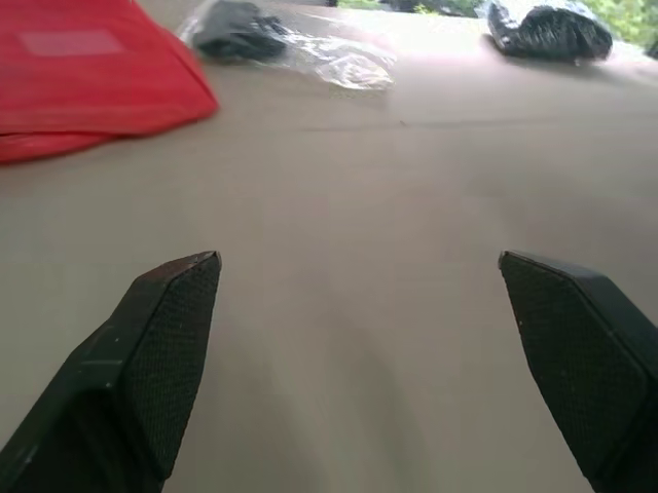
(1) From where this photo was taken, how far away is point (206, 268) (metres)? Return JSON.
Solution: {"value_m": 0.092}
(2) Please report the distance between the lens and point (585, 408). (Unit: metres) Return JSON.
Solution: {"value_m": 0.068}
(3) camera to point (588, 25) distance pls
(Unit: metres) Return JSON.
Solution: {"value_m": 0.581}
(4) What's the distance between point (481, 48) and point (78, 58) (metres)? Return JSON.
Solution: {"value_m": 0.521}
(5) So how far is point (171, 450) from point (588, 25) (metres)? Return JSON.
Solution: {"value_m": 0.744}
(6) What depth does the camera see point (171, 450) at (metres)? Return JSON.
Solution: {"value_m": 0.069}
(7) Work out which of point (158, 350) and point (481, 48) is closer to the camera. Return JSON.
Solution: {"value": "point (158, 350)"}
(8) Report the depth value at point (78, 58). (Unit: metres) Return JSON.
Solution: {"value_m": 0.304}
